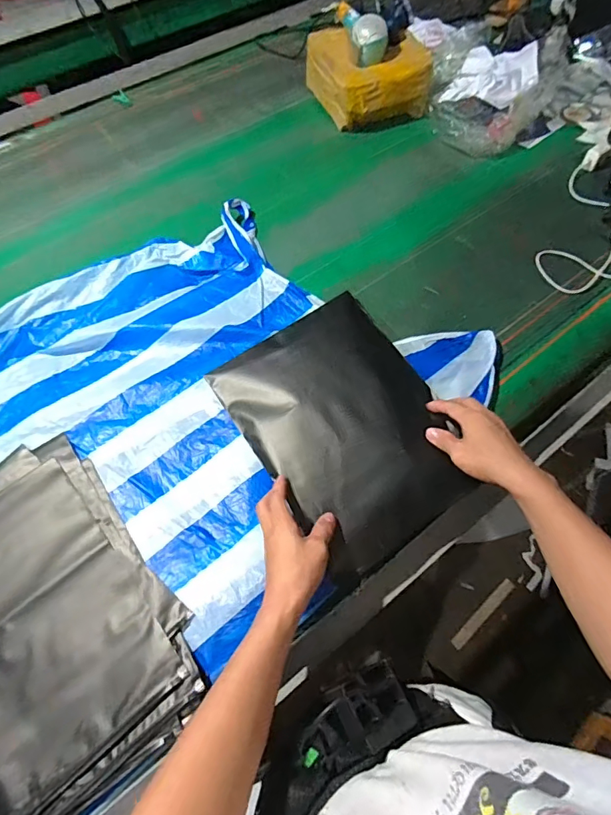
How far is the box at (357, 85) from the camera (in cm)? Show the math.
Endpoints: (305, 79), (432, 79)
Physical span ≈ 28.1 cm
Span in the image = 432 - 305 = 127 px
Focal length ≈ 450 px
Depth = focal length × physical span / span in the image = 450 × 28.1 / 127 = 99.6 cm
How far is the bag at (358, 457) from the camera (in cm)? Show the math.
Endpoints: (276, 332), (409, 542)
Physical span ≈ 33.4 cm
Span in the image = √((409 - 276)² + (542 - 332)²) = 249 px
Depth = focal length × physical span / span in the image = 450 × 33.4 / 249 = 60.4 cm
